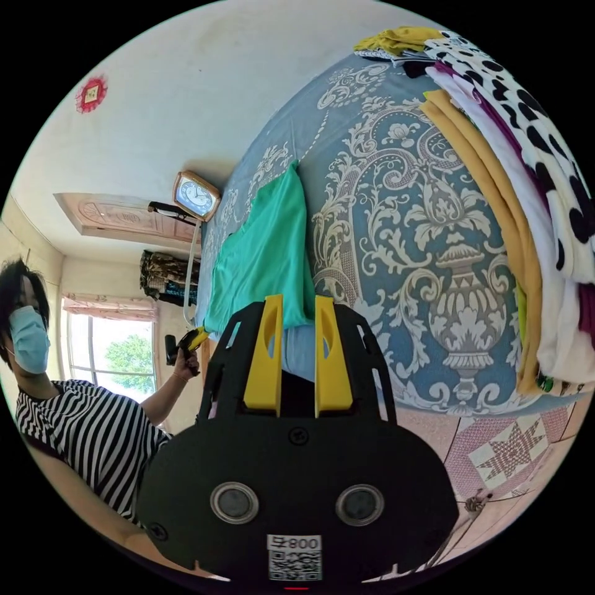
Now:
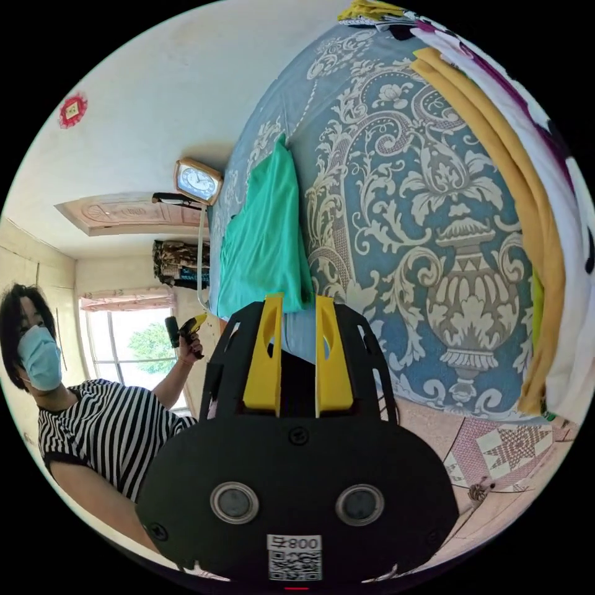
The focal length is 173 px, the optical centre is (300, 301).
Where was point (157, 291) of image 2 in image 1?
[141, 303]
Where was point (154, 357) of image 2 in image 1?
[130, 371]
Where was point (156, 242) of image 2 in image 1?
[145, 252]
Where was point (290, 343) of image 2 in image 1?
[291, 360]
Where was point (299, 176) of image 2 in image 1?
[307, 200]
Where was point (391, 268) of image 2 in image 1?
[396, 286]
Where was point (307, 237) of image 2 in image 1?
[312, 257]
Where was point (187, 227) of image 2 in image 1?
[178, 242]
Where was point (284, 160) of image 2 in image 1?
[294, 182]
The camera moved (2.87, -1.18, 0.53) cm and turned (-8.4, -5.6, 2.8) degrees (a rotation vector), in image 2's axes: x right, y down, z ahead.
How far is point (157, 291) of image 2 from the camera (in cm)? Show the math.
In image 1: (141, 303)
Lens distortion: too large to triangulate
Depth ≈ 234.3 cm
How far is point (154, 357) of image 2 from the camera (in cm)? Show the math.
In image 1: (130, 371)
Lens distortion: too large to triangulate
Depth ≈ 251.4 cm
